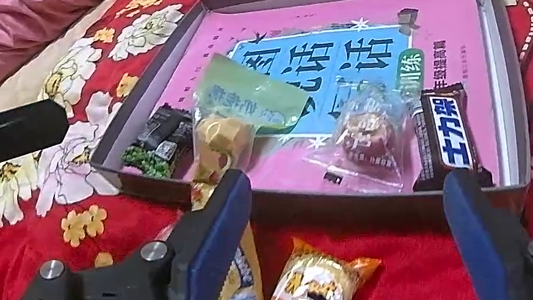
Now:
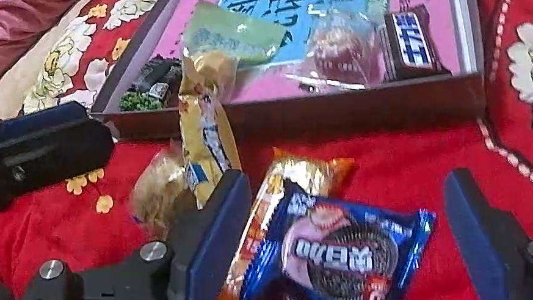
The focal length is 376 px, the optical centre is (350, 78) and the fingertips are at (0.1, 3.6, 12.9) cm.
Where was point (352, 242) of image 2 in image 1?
out of view
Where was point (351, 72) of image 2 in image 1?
[385, 167]
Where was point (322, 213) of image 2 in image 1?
out of view
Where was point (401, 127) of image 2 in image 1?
[432, 228]
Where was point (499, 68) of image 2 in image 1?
out of view
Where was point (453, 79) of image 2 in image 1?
[496, 191]
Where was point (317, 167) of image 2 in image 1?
[341, 269]
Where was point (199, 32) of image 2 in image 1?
[213, 89]
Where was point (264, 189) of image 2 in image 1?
[283, 286]
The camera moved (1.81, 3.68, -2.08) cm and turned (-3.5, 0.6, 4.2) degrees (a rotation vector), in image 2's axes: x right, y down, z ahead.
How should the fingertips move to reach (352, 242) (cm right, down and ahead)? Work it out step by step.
Same point in image 1: out of view, so can't triangulate
Estimated depth: about 15.0 cm
Right of the camera: about 0.1 cm
Down from the camera: about 7.0 cm
Offset = (right, down, depth) - fingertips = (0.1, 7.0, 15.0) - (0.1, 3.6, 12.9) = (0.0, 3.4, 2.1) cm
Is that point where the fingertips would close? no
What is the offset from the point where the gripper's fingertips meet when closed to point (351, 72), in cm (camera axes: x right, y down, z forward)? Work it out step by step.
Same point in image 1: (385, 167)
Lens distortion: small
With the camera's turn undone = (385, 167) rotated by (3.5, -0.6, -4.2) degrees = (386, 140)
Parallax in y = 140 - 72 = 68 px
Pixels from centre = 140 - 78 = 62 px
Depth = (focal length * move down - pixels from centre * move ahead) / parallax = (376 * 3.68 - 62 * (-2.08)) / 68 = (1383.68 - (-128.96)) / 68 = 1512.64 / 68 = 22.2 cm
Right of the camera = (x - centre x) * depth / focal length = (351 - 350) * 22.2 / 376 = 0.1 cm
Down from the camera = (y - centre y) * depth / focal length = (72 - 78) * 22.2 / 376 = -0.4 cm
Offset = (right, down, depth) - fingertips = (0.1, -0.4, 22.2) - (0.1, 3.6, 12.9) = (0.0, -4.0, 9.3) cm
Is that point where the fingertips would close? no
